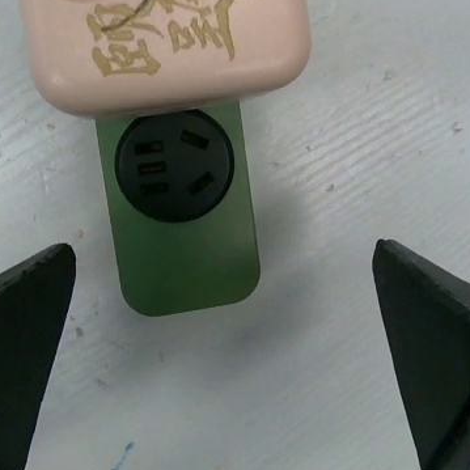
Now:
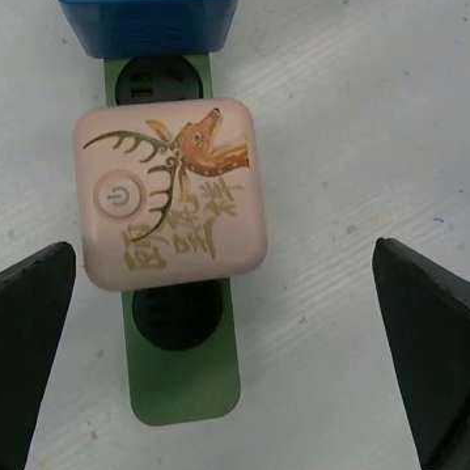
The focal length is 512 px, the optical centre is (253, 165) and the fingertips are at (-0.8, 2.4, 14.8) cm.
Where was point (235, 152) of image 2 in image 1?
out of view
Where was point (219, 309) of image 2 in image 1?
[229, 168]
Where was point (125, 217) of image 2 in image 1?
out of view
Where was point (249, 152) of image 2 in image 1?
out of view
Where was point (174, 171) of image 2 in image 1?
out of view
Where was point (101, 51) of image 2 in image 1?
out of view
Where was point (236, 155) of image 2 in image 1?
out of view
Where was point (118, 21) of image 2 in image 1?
out of view
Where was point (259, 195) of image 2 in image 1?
out of view
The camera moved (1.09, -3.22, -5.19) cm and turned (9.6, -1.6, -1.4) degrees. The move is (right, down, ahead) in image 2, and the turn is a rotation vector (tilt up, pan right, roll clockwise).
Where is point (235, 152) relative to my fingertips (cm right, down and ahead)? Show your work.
In image 1: out of view, so can't triangulate
Depth ≈ 15.9 cm
Right of the camera = (x − centre x) × depth / focal length = (235 − 253) × 15.9 / 512 = -0.6 cm
Down from the camera = (y − centre y) × depth / focal length = (152 − 165) × 15.9 / 512 = -0.4 cm
Offset = (right, down, depth) − fingertips = (-0.6, -0.4, 15.9) − (-0.8, 2.4, 14.8) = (0.2, -2.8, 1.1) cm
Between the fingers? no
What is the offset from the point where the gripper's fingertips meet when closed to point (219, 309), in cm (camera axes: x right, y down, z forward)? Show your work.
In image 1: (229, 168)
Lens distortion: small
Without the rotation = (229, 168) rotated by (-9.6, 1.6, 1.4) degrees = (242, 254)
Shift in y = 254 − 309 = -55 px
Pixels from centre = 254 − 165 = 89 px
Depth = (focal length × move down − pixels from centre × move ahead) / shift = (512 × (-3.22) − 89 × (-5.19)) / (-55) = (-1648.64 − (-461.91)) / (-55) = -1186.73 / (-55) = 21.6 cm
Right of the camera = (x − centre x) × depth / focal length = (219 − 253) × 21.6 / 512 = -1.4 cm
Down from the camera = (y − centre y) × depth / focal length = (309 − 165) × 21.6 / 512 = 6.1 cm
Offset = (right, down, depth) − fingertips = (-1.4, 6.1, 21.6) − (-0.8, 2.4, 14.8) = (-0.6, 3.7, 6.8) cm
Between the fingers? no
